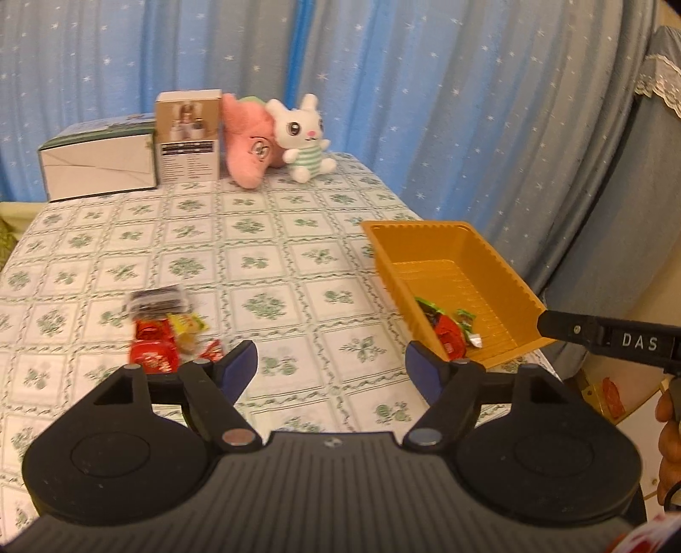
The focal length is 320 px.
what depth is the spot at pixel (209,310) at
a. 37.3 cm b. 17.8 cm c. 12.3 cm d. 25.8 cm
a
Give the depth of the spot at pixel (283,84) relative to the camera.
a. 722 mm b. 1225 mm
a
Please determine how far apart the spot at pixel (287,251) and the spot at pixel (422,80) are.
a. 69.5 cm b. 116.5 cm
a
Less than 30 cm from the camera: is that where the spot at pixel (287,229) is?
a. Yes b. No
b
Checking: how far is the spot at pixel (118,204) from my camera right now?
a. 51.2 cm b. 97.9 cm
a
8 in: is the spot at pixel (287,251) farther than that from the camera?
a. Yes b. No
a
